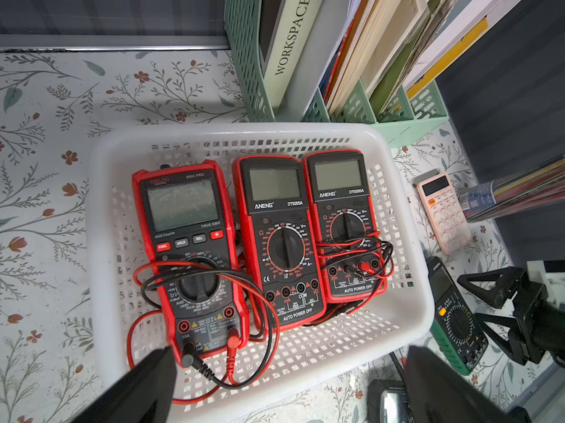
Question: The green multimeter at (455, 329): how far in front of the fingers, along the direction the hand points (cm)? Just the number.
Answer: 21.8

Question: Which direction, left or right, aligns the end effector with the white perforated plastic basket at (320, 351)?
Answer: right

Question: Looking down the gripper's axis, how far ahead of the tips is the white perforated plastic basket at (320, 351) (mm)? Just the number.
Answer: 121

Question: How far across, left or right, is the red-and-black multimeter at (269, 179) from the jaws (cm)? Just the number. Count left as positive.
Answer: +2.0

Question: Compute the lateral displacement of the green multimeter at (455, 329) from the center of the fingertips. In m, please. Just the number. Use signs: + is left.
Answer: -0.271

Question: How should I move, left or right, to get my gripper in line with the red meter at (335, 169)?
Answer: right

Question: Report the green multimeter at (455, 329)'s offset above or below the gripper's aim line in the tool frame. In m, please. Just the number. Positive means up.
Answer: -0.239

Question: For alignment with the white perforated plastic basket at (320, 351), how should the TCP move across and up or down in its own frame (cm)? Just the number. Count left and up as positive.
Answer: (-3.7, -15.7)

